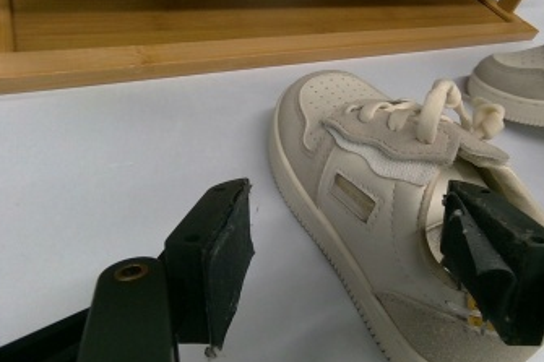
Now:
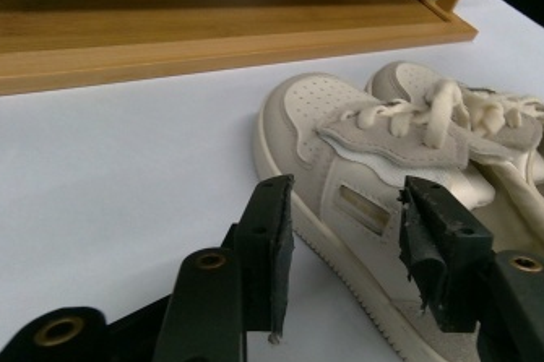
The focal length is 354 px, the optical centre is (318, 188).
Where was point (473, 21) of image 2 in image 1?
[533, 22]
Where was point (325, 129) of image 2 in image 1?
moved
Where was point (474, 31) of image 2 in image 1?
[535, 31]
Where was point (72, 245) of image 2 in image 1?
hidden
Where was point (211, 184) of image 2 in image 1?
hidden
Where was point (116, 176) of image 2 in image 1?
[255, 144]
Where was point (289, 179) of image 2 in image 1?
moved
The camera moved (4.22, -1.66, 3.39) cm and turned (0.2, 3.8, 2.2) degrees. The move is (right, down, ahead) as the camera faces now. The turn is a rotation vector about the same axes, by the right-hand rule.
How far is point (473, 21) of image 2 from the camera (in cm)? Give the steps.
Same point in image 1: (533, 22)
Lens distortion: small
With the camera's turn undone = (533, 22) rotated by (-0.2, -3.8, -2.2) degrees = (496, 22)
Parallax in x = 496 - 473 = 23 px
Pixels from centre = 496 - 318 = 178 px
Depth = (focal length * move right - pixels from centre * move ahead) / parallax = (354 * 4.22 - 178 * 3.39) / 23 = (1493.88 - 603.42) / 23 = 890.46 / 23 = 38.7 cm
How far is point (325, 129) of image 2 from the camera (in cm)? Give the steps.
Same point in image 1: it moved, so can't triangulate
Depth by eye: about 14.2 cm
